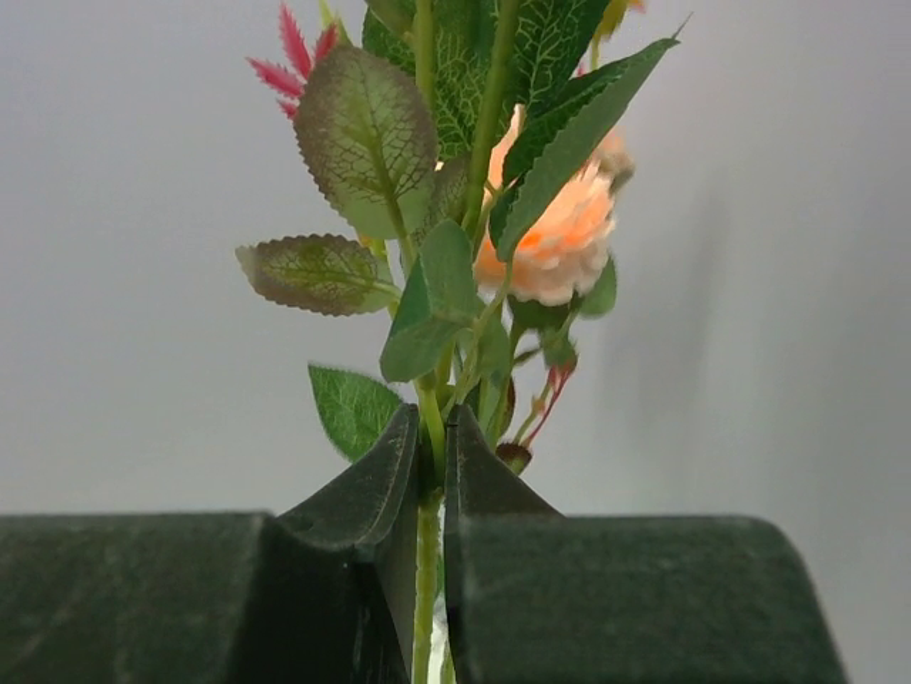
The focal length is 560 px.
how much do we shift the wrist sideways to center the fingers on the peach bloom seen at (562, 235)
(a) right 4.0 cm
(b) left 4.0 cm
Answer: a
Estimate how much forward motion is left before the fingertips draw level with the peach bloom seen at (562, 235).
(a) 6.4 cm
(b) 26.8 cm
(c) 54.9 cm
(d) 13.1 cm
Answer: a
